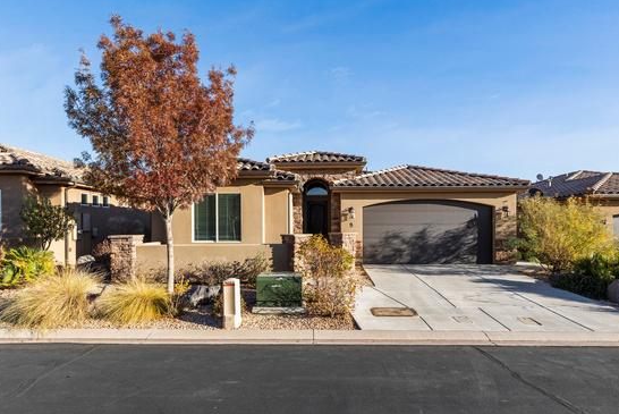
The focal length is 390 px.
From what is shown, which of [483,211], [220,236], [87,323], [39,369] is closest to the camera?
[39,369]

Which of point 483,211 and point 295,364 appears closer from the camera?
point 295,364

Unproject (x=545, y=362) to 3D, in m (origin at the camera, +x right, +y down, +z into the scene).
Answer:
(3.61, 2.37, 5.96)

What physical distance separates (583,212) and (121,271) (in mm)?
14974

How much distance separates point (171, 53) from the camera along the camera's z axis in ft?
29.9

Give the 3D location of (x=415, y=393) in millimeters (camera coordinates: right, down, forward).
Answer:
(1332, 2332, 4943)

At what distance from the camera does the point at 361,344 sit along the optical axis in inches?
274

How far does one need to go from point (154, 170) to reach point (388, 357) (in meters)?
6.07

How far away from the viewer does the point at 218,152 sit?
9167 millimetres

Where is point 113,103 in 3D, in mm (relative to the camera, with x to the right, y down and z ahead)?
(-4296, -2269, 8772)

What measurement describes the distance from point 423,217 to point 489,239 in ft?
9.25

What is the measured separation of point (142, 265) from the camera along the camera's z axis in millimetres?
11625

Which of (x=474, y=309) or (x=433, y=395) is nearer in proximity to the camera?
(x=433, y=395)

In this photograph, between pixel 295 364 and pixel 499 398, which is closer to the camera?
pixel 499 398

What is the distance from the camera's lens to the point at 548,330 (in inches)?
293

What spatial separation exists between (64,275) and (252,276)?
463cm

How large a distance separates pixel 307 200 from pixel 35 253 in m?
12.0

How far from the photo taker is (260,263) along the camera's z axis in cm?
1169

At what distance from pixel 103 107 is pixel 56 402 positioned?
621 cm

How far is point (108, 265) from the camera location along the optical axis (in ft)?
46.8

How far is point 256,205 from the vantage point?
13.4 meters

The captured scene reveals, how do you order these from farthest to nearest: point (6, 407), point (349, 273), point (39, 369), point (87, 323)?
point (349, 273), point (87, 323), point (39, 369), point (6, 407)

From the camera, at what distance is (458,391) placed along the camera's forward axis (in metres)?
4.97
